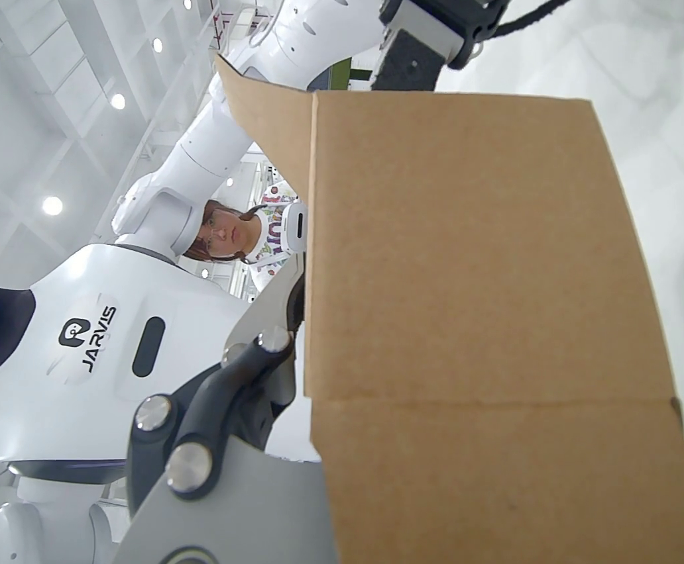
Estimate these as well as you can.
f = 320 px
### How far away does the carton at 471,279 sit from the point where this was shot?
Close to 6.7 centimeters.

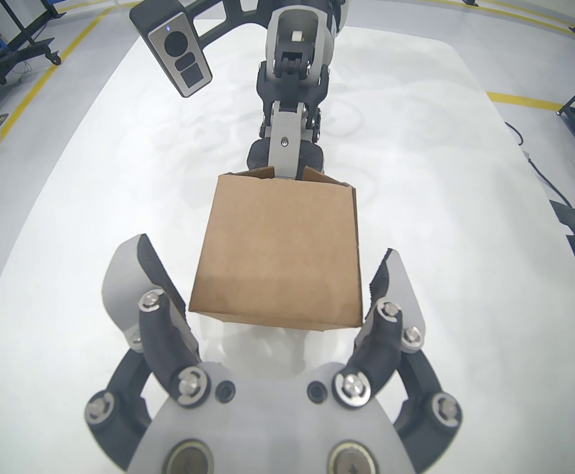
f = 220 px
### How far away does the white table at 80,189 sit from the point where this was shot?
Close to 22.1 centimeters.

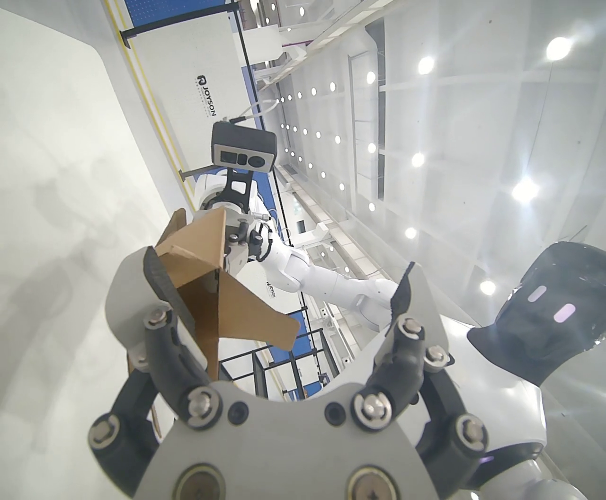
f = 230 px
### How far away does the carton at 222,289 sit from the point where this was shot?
Close to 15.0 centimeters.

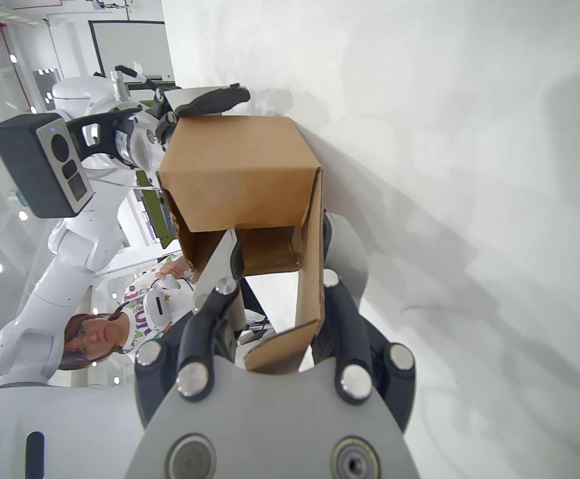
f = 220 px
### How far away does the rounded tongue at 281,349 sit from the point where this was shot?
Close to 7.0 centimeters.

